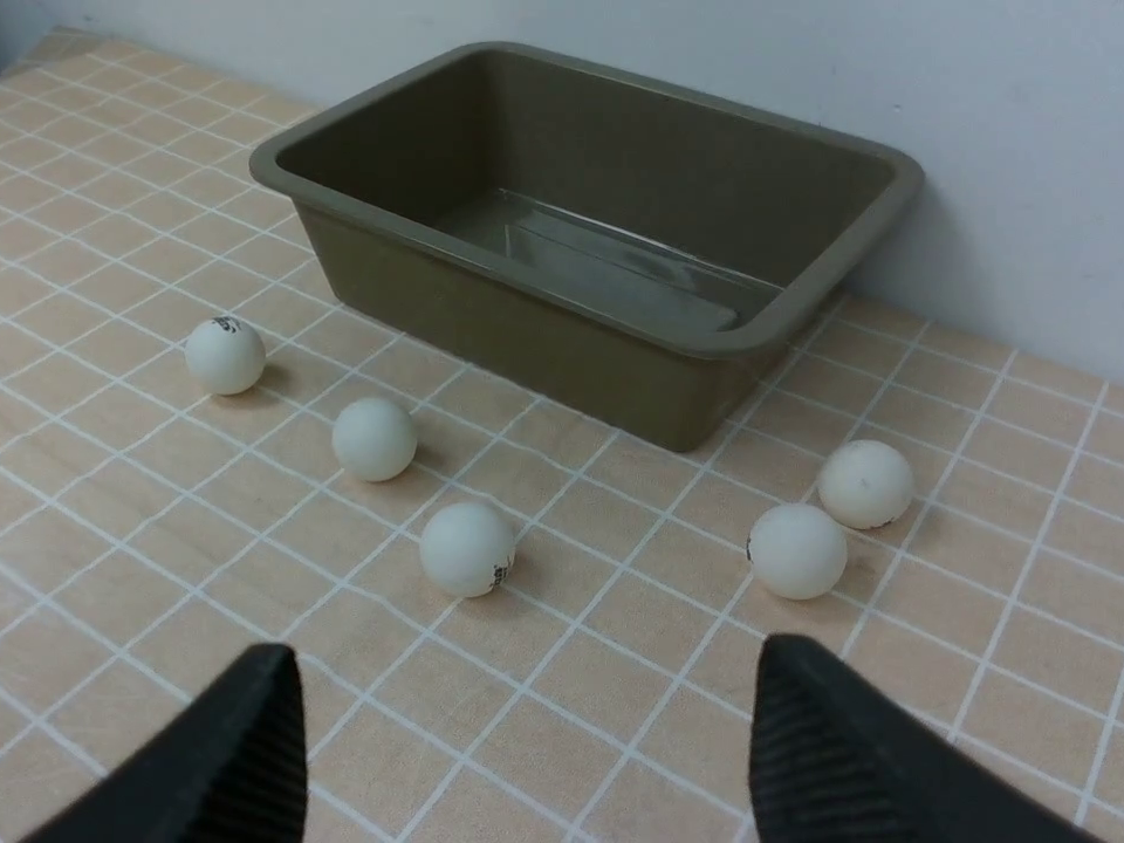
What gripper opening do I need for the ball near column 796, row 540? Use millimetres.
40 mm
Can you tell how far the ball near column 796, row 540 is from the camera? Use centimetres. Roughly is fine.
43 cm
